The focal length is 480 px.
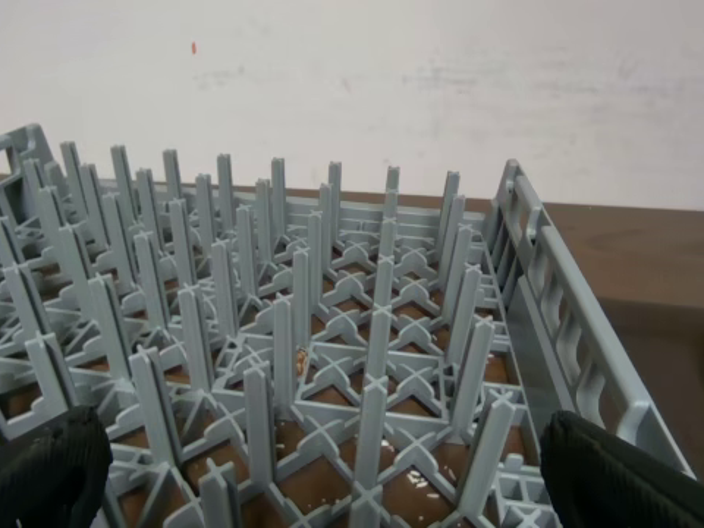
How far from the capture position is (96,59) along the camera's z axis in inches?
21.08

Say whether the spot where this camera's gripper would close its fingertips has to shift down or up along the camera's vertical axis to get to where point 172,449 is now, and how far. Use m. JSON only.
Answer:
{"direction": "down", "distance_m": 0.062}

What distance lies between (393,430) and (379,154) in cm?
39.1

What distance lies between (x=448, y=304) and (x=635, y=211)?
0.385m

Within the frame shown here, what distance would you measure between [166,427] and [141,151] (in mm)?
457

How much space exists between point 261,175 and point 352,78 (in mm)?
164

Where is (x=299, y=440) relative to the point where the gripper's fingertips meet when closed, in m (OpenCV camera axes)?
(-0.025, 0.072, 0.189)

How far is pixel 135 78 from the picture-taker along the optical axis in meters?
0.545

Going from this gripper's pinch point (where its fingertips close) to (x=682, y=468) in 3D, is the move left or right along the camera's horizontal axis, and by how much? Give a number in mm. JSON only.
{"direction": "right", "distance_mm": 121}

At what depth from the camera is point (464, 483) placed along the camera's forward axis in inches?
8.94

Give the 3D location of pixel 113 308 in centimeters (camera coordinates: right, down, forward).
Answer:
(-14.0, 2.6, 27.1)

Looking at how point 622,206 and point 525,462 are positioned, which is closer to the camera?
point 525,462

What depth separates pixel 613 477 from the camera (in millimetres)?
76

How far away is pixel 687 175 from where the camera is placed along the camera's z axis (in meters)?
0.601

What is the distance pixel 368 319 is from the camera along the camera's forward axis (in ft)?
1.232

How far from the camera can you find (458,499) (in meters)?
0.240

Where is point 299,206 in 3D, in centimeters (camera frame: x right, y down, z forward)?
(-5.5, -6.1, 49.7)

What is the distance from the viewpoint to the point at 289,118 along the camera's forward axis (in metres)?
0.567

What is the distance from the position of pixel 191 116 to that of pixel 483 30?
13.66 inches

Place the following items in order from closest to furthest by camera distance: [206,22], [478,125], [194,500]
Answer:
[194,500] → [206,22] → [478,125]

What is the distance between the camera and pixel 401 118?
22.32 inches

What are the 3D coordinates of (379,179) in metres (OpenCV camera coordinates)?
(0.033, -0.107, 0.606)

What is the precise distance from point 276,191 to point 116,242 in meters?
0.152

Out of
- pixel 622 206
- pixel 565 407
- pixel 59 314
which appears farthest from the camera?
pixel 622 206

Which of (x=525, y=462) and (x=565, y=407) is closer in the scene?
(x=565, y=407)

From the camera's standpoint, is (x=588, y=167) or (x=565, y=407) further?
(x=588, y=167)

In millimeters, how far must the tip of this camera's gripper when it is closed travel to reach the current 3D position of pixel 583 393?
194
